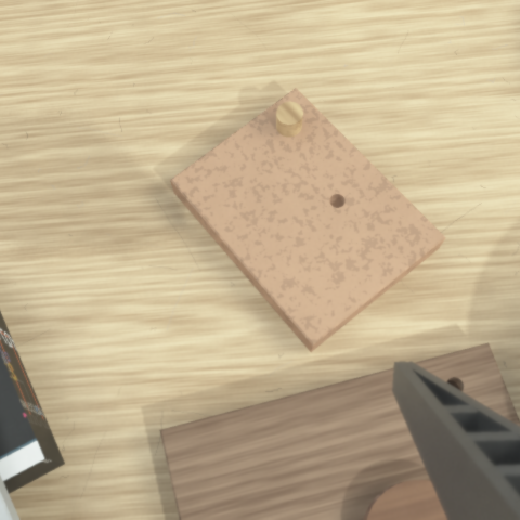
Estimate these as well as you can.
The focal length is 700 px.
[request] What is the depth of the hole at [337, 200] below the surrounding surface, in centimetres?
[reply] 0.3 centimeters
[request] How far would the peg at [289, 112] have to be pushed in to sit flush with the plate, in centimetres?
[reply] 0.7 centimeters
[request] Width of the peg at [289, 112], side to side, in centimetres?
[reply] 0.8 centimeters
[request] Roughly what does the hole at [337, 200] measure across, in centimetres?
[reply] 0.4 centimeters
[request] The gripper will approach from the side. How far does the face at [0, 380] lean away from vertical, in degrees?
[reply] 90 deg
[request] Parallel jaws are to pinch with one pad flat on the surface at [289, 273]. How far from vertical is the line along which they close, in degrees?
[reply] 0 deg
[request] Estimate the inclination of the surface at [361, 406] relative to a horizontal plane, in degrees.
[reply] 0 deg
